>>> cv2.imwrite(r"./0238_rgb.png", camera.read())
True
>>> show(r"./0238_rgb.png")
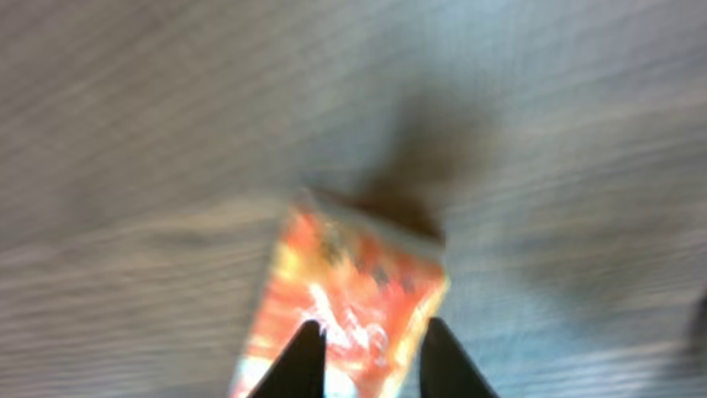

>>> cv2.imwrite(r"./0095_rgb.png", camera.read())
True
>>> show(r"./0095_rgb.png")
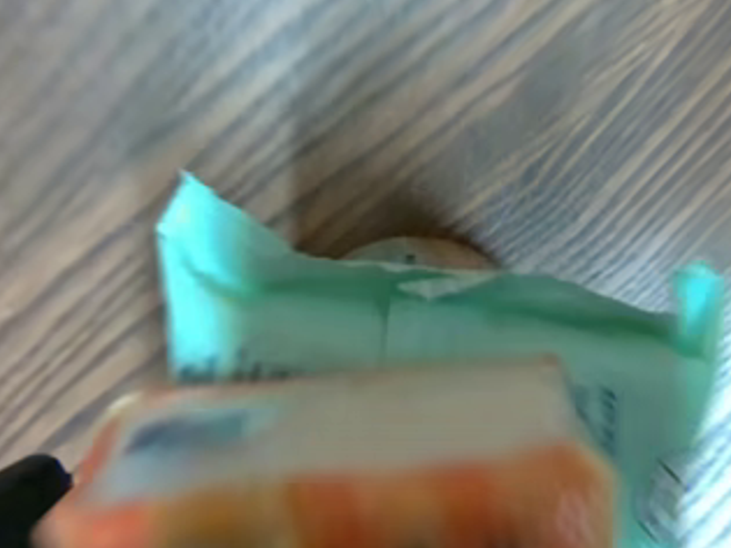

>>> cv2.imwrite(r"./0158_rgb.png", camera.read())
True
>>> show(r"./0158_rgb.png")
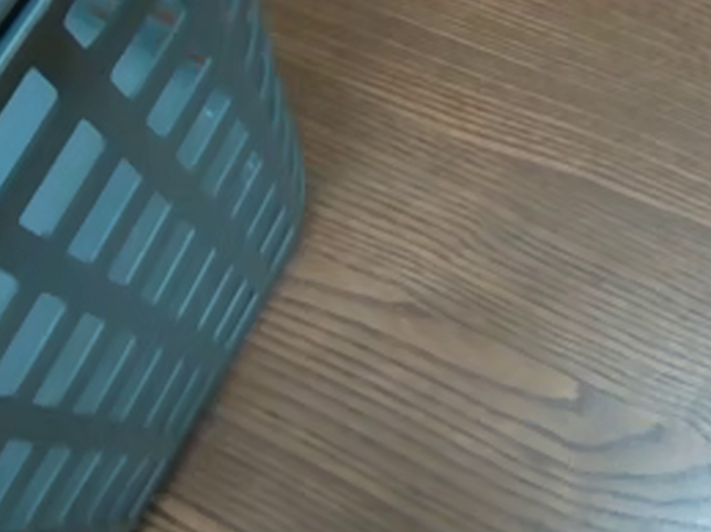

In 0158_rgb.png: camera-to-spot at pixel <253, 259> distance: 358 millimeters.
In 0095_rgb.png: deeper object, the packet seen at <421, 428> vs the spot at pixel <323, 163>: The spot at pixel <323, 163>.
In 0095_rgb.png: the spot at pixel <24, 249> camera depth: 205 millimeters.
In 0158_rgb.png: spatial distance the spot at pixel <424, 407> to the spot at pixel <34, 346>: 195 millimeters.
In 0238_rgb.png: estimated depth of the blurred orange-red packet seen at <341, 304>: 127 millimeters.
